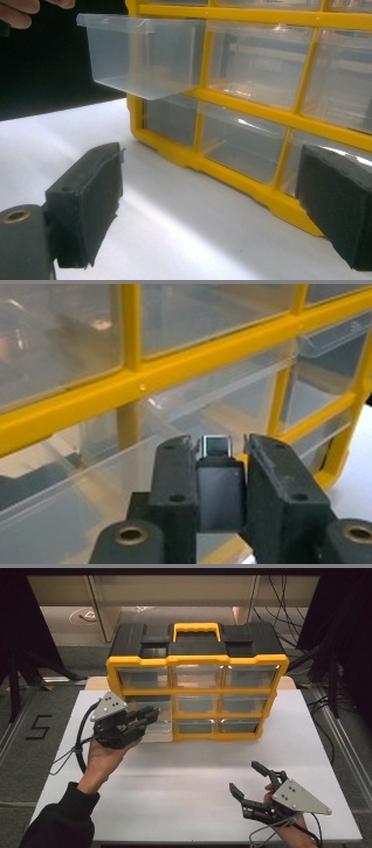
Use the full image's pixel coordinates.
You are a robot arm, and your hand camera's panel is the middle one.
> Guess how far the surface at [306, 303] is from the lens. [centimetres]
25.5
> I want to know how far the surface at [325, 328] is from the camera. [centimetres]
27.4
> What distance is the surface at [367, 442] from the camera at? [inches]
20.3
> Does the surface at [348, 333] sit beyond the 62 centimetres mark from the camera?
No
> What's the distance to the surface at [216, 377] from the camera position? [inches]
8.6
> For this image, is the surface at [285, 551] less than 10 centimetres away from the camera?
Yes
